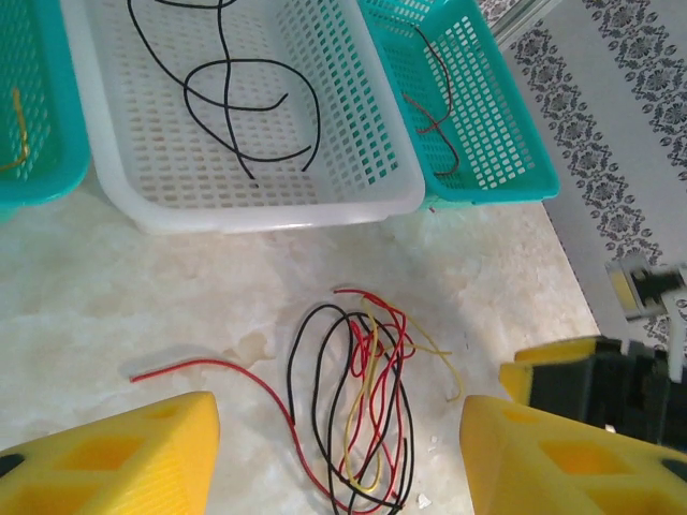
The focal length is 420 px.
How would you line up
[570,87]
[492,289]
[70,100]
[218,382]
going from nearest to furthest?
[70,100], [218,382], [492,289], [570,87]

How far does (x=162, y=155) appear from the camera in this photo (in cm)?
36.1

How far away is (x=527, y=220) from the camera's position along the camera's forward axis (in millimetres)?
676

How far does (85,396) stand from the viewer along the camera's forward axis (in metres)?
0.277

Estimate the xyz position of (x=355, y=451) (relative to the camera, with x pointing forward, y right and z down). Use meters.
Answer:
(0.369, 0.017, 0.167)

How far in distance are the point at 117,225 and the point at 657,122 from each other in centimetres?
75.7

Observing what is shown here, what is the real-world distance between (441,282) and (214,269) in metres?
0.276

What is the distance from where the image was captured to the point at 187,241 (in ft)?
1.162

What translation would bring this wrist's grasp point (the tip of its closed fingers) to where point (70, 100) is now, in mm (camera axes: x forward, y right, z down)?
(140, -150, -124)

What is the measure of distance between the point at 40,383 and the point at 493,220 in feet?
1.862

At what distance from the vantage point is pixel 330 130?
442 mm

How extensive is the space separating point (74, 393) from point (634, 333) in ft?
2.603

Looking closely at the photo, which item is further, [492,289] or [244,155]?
[492,289]

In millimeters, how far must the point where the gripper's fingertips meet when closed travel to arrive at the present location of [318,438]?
280

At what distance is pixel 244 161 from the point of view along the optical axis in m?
0.405

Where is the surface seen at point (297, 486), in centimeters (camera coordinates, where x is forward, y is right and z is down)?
(33.1, -3.0, 17.8)

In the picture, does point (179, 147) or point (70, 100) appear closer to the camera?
point (70, 100)

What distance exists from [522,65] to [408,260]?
54.6 centimetres

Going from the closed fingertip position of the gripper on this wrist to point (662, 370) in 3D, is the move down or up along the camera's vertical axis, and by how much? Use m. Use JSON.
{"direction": "down", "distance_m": 0.029}

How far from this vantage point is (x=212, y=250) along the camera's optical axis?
0.363 metres

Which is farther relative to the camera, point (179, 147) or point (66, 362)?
point (179, 147)

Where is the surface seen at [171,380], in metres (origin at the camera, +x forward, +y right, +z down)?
(0.309, -0.121, 0.088)

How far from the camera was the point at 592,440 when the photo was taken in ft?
0.232

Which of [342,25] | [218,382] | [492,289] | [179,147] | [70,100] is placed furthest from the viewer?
[492,289]

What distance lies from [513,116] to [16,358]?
1.958 ft

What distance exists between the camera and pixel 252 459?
32.0 cm

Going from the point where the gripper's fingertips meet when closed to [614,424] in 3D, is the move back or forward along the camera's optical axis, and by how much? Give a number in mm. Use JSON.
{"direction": "forward", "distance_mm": 162}
